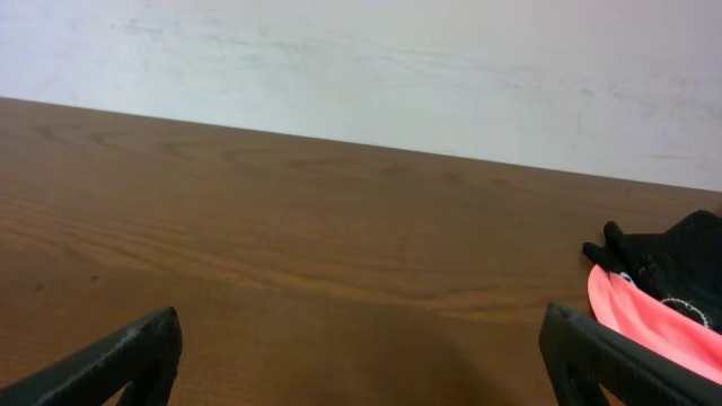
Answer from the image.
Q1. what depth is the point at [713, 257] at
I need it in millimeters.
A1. 412 millimeters

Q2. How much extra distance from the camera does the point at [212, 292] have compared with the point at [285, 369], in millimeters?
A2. 52 millimeters

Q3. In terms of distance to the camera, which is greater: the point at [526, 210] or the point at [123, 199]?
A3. the point at [526, 210]

